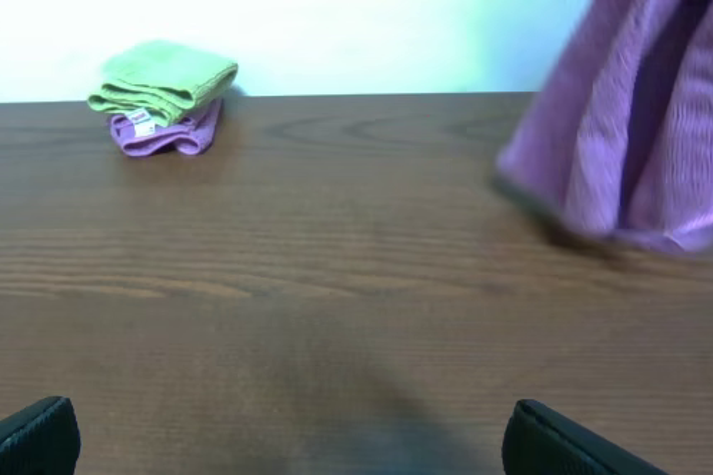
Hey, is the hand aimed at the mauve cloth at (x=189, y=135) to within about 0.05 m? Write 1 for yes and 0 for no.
0

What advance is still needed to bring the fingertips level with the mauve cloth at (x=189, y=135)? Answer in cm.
39.7 cm

